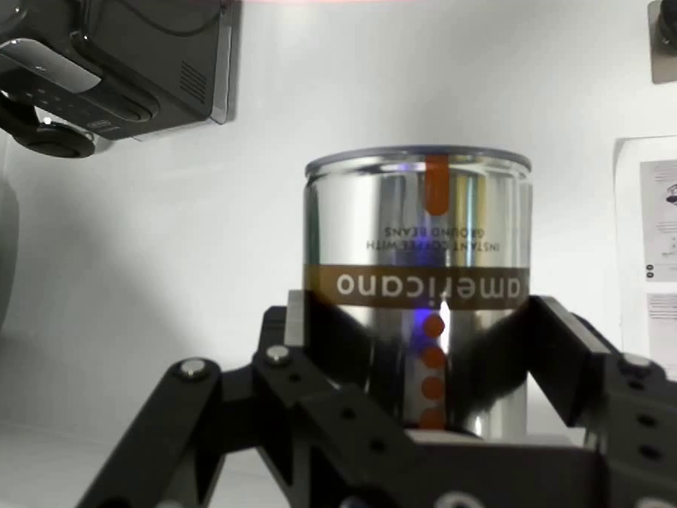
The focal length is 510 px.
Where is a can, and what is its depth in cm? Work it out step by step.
Pixel: (418, 210)
Opposite edges: (304, 288), (528, 293)
Span in pixels = √((528 − 304)² + (293 − 288)²) = 224 px
Actual span ≈ 6.6 cm
Depth = focal length × actual span / span in pixels = 510 × 6.6 / 224 = 15.0 cm
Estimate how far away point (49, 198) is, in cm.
93.0
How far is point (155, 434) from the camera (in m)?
0.098
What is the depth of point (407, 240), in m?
0.140
